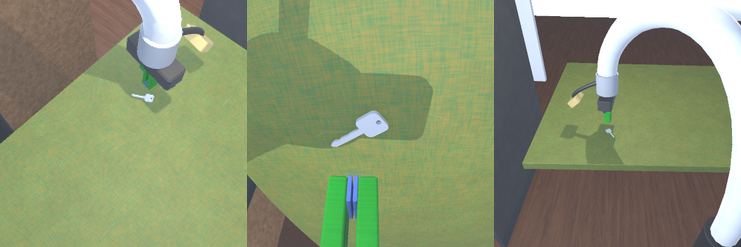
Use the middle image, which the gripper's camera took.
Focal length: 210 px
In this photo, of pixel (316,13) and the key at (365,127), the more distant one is the key at (365,127).
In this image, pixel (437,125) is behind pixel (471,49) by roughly forty-three millimetres.
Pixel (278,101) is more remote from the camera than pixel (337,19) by forty-one millimetres.
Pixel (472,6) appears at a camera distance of ninety-seven millimetres.
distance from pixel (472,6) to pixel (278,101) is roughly one hundred forty-three millimetres
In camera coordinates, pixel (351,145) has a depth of one hundred seventy-eight millimetres.
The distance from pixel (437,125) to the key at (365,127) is fifty-five millimetres.
